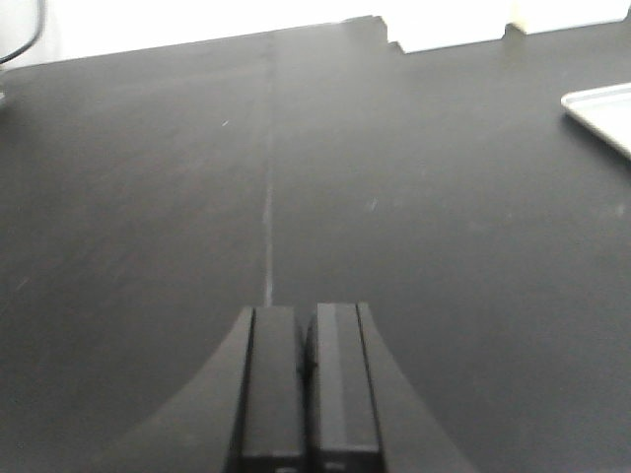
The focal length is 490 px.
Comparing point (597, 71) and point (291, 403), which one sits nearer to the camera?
point (291, 403)

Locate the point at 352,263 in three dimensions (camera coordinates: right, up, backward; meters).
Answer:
(0.032, -0.033, -0.323)

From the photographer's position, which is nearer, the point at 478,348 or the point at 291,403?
the point at 291,403

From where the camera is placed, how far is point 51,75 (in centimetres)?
75.8

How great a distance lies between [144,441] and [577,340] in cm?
25.0

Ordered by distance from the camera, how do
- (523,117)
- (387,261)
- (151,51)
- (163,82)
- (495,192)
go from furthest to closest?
(151,51) → (163,82) → (523,117) → (495,192) → (387,261)

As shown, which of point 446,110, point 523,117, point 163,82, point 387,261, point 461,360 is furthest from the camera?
point 163,82

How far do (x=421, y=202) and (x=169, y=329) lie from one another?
0.202 meters

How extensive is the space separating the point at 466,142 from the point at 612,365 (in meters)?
0.237

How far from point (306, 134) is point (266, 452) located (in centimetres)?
43.0

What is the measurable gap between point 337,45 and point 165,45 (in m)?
0.307

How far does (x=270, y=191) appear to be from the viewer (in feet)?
1.340

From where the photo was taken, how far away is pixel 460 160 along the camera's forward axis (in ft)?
1.342

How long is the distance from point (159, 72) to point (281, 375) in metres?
0.692

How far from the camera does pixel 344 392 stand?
8.4cm

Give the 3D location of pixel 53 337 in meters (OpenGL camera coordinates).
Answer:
(-0.155, -0.077, -0.303)

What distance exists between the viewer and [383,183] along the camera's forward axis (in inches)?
15.60

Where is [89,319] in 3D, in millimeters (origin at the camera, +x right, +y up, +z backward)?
(-137, -68, -311)

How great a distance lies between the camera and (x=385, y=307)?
28.8cm

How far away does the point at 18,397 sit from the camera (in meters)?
0.269

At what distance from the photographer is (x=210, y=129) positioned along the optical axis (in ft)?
1.724

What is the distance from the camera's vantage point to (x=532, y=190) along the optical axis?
36.2cm

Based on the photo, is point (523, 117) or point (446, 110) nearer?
point (523, 117)
